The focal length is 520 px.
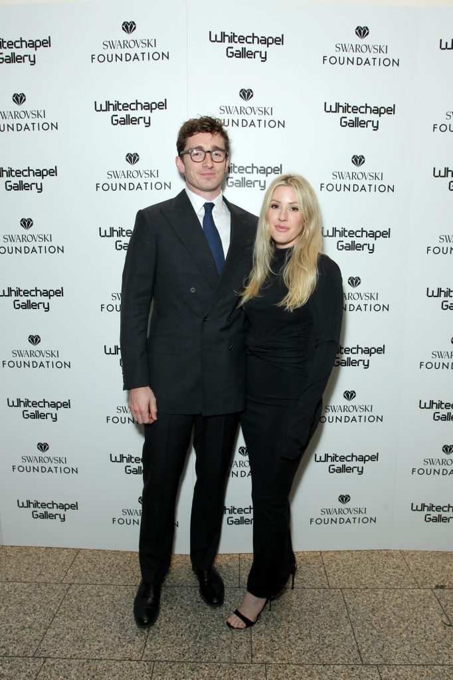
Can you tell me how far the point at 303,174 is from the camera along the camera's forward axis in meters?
2.64

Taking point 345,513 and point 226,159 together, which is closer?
point 226,159

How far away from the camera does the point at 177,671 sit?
207 centimetres

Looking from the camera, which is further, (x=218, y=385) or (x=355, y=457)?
(x=355, y=457)

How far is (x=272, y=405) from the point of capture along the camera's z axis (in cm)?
218

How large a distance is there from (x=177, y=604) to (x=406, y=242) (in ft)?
7.04

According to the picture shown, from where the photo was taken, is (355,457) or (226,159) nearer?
(226,159)

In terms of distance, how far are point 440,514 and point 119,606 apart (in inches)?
72.4

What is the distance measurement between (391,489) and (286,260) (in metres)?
1.61

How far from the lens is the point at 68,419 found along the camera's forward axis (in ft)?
9.50

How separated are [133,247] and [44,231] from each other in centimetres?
75

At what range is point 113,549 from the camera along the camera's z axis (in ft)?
9.78

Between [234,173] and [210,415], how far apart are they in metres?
1.23

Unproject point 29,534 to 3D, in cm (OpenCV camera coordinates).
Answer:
(-115, 113, 302)

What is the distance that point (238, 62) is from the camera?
99.3 inches

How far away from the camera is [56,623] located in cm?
234

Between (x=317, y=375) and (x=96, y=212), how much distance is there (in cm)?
144

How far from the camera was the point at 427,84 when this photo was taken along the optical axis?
8.44ft

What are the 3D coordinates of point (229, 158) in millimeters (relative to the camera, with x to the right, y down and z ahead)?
(14, -859, 2449)

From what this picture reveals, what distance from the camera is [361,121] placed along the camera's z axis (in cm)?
259

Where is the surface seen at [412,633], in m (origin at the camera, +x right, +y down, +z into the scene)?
(0.83, 1.30, 2.29)
